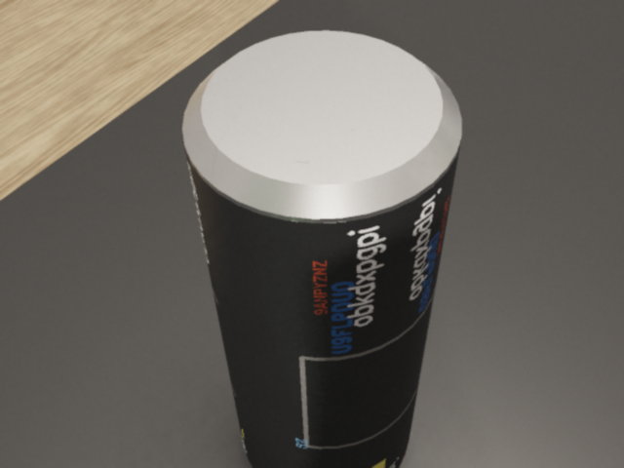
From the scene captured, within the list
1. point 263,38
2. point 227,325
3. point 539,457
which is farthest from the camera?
point 263,38

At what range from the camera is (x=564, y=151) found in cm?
32.5

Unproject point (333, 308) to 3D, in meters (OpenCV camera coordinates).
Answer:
(0.004, 0.014, 0.145)

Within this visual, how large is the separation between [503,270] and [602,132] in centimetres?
9.6

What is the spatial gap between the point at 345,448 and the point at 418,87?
0.318 feet

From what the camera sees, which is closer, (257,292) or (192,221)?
(257,292)

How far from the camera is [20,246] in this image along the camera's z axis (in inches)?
11.61

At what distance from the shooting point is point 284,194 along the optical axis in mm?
126

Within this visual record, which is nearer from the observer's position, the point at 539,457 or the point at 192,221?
the point at 539,457

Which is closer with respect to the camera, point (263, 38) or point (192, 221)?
point (192, 221)

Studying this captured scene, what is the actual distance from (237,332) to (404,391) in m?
0.05

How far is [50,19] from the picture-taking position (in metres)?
1.69

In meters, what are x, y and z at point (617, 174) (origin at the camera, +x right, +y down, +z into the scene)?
(0.129, -0.025, 0.315)

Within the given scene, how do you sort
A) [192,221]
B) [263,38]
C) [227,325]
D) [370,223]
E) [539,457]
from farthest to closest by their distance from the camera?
[263,38] > [192,221] > [539,457] > [227,325] > [370,223]

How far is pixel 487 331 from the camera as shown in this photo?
26.5cm

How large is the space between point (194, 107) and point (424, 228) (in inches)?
1.92

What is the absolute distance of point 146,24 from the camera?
5.477 ft

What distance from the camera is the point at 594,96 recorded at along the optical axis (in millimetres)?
349

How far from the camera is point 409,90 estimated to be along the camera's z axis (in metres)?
0.14

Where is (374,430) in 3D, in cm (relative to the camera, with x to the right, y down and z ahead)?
(1.6, 5.0, 19.0)

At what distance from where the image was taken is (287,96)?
0.462 feet

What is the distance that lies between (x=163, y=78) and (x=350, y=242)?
1478mm

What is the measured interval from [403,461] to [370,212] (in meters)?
0.13
